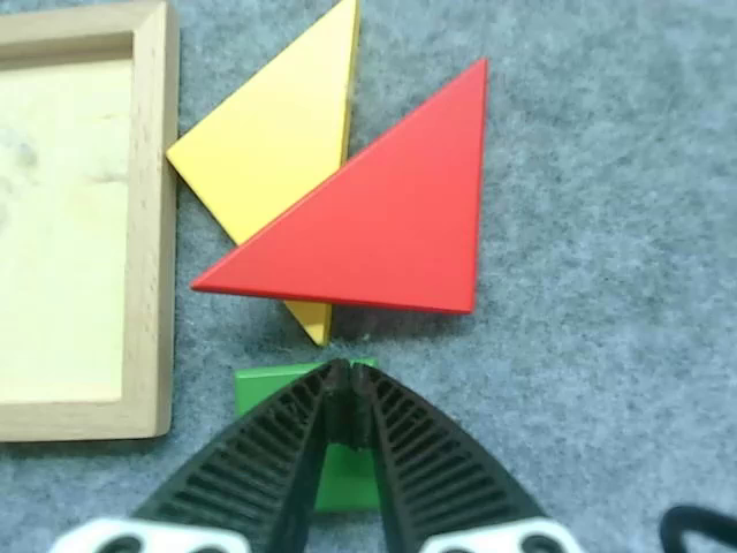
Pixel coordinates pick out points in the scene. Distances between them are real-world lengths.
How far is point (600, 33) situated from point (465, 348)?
9.4cm

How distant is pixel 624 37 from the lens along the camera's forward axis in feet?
0.469

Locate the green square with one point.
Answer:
[270,386]

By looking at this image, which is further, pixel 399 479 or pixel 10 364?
pixel 10 364

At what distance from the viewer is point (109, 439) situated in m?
0.138

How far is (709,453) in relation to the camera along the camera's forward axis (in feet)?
0.409

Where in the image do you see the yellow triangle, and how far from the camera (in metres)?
[278, 149], 0.137 metres

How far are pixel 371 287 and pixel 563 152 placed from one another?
64 mm

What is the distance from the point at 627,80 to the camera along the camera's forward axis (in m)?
0.141

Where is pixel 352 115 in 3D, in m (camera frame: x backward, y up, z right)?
(-0.146, 0.045, -0.008)

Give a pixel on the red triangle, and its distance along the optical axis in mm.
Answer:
(392, 232), 128 mm

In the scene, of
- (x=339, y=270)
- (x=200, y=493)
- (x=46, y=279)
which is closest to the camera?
(x=200, y=493)

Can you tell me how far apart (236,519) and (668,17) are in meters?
0.161

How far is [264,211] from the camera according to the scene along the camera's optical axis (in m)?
0.135

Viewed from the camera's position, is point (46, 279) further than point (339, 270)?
Yes

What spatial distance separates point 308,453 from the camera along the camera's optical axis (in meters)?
0.097

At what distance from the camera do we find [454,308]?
127mm

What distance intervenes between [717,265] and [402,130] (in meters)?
0.087

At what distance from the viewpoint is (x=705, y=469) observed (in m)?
0.124

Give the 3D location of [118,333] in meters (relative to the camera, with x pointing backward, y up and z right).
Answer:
(-0.139, -0.015, -0.070)
